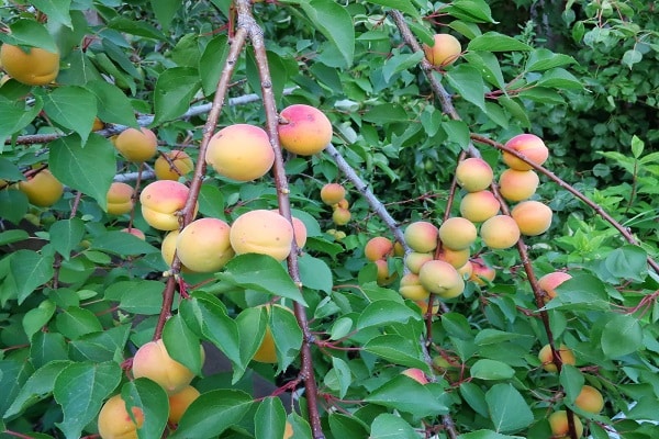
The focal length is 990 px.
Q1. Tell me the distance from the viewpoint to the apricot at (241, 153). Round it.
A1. 71cm

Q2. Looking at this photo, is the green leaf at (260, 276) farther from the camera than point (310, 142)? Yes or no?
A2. no

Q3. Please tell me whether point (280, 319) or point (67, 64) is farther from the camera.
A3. point (67, 64)

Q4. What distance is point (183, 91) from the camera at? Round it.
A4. 85cm

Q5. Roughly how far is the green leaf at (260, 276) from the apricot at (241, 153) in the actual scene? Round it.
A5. 11cm

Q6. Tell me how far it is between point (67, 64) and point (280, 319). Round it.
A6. 40cm

